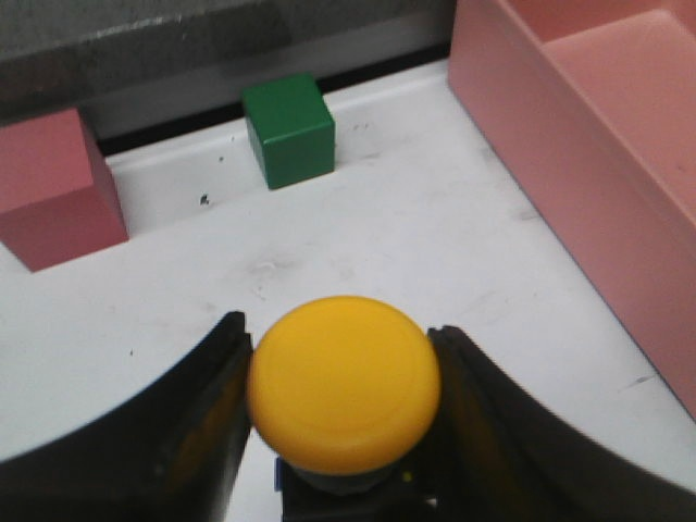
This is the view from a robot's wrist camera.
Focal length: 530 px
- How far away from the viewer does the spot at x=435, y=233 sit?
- 355 mm
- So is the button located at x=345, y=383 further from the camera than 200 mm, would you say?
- No
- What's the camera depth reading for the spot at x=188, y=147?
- 387 mm
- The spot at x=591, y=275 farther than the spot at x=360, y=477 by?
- 221 mm
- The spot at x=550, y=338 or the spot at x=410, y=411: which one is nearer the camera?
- The spot at x=410, y=411
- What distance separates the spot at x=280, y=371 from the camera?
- 102 mm
